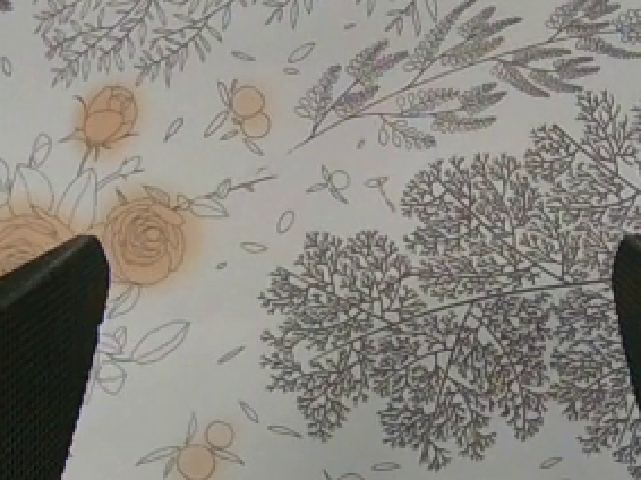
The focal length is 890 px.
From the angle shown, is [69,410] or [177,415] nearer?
[69,410]

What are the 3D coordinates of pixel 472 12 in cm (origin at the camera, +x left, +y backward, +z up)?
(-4.4, -24.9, 6.5)

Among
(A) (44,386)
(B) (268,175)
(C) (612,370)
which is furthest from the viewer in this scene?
(B) (268,175)

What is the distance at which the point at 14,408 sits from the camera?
0.12 metres

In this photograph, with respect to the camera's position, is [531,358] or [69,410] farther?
[531,358]

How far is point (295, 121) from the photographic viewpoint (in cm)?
26.1

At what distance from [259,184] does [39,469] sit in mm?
149

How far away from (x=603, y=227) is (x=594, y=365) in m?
0.04

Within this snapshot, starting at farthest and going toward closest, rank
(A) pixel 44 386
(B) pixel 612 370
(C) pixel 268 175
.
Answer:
(C) pixel 268 175 → (B) pixel 612 370 → (A) pixel 44 386

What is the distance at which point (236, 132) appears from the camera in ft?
0.87

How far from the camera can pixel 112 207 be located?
27.5 cm

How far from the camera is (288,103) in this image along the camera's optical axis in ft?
0.86

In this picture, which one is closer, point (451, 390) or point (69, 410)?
point (69, 410)

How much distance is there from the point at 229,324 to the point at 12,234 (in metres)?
0.08

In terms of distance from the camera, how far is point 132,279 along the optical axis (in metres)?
0.27

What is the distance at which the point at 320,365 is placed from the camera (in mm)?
261

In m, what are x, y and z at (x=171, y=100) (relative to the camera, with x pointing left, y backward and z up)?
(0.045, -0.270, 0.043)

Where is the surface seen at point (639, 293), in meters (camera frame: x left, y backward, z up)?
(-0.049, -0.135, -0.008)

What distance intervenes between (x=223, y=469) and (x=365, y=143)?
103 millimetres

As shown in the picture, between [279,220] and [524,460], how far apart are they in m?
0.10

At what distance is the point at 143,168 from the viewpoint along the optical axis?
0.894ft

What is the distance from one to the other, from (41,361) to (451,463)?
0.15 meters

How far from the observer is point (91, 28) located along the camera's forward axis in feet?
0.91
